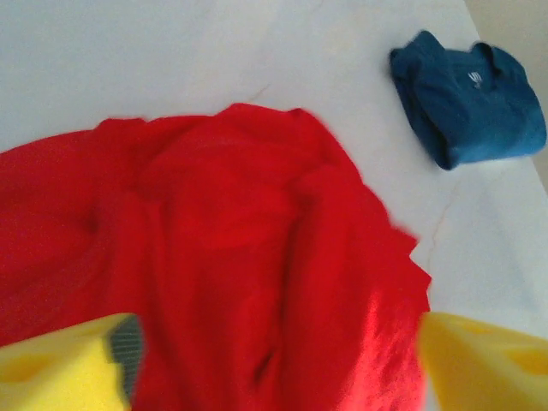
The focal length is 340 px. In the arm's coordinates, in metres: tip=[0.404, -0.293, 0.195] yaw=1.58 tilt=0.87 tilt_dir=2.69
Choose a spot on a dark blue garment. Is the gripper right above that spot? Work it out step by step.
Dark blue garment: pixel (471, 103)
Going straight down, the gripper lands at: (171, 320)
Error right in the picture ~ 0.302 m
Error up in the picture ~ 0.226 m
Picture right, in the arm's axes = (cos(yaw), sin(yaw)) = (cos(1.58), sin(1.58)) = (-0.009, 1.000)
Picture up, in the arm's axes = (-sin(yaw), cos(yaw)) = (-1.000, -0.009)
Move = error right * picture right + error up * picture up = 0.302 * (-0.009, 1.000) + 0.226 * (-1.000, -0.009) = (-0.229, 0.300) m
Target = tip + move = (0.404, -0.293) + (-0.229, 0.300) = (0.175, 0.007) m
Length of the move = sqrt((-0.229)**2 + 0.300**2) = 0.377 m
Lined up (within 0.02 m)? 0.377 >= 0.02, so no
